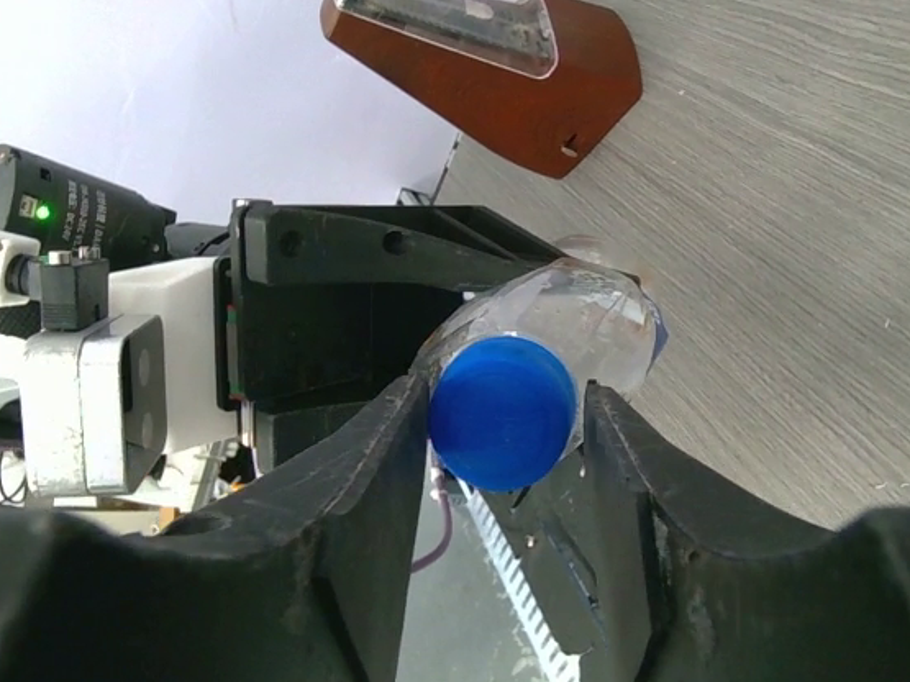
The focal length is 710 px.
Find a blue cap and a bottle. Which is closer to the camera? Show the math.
Blue cap: at (500, 417), depth ≈ 14.4 cm
Bottle: at (563, 328), depth ≈ 20.4 cm
Comparison: 14.4 < 20.4
Closer to the camera: blue cap
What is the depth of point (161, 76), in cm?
63.4
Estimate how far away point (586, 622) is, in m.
0.439
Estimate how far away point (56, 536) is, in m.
0.035
